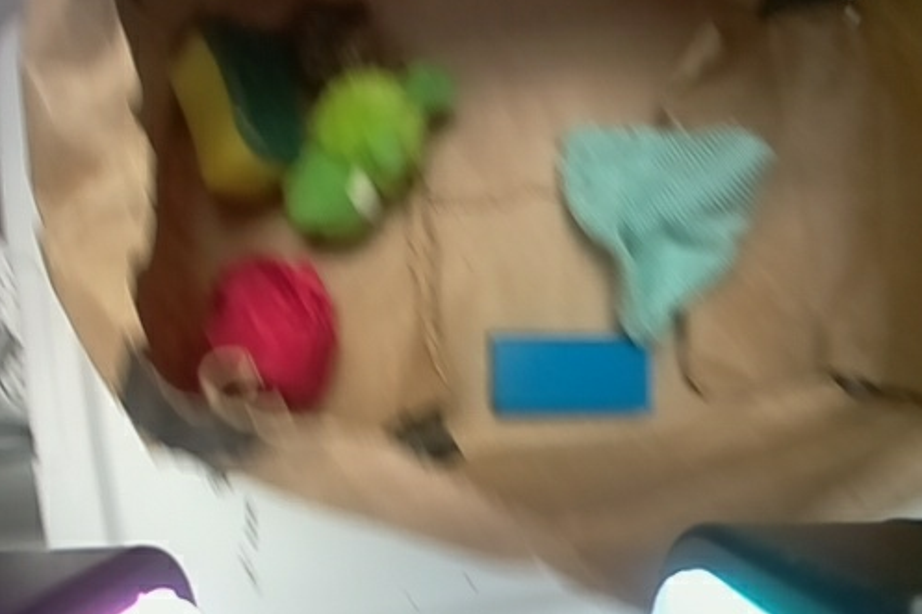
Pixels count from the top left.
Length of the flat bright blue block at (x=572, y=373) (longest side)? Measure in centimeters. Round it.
around 6 centimeters
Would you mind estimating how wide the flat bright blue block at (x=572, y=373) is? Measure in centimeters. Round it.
around 3 centimeters
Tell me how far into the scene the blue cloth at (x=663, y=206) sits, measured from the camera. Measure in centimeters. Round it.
around 22 centimeters
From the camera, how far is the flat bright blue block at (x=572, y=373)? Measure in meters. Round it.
around 0.24 meters
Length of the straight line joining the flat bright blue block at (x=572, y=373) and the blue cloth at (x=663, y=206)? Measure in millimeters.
around 71 millimeters
